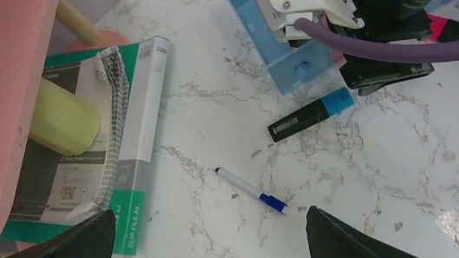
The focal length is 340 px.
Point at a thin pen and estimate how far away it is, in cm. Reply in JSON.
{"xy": [252, 191], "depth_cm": 43.0}
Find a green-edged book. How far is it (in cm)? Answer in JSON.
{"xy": [118, 155], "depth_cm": 47.0}
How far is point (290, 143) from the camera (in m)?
0.430
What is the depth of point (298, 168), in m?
0.419
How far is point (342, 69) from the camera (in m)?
0.287
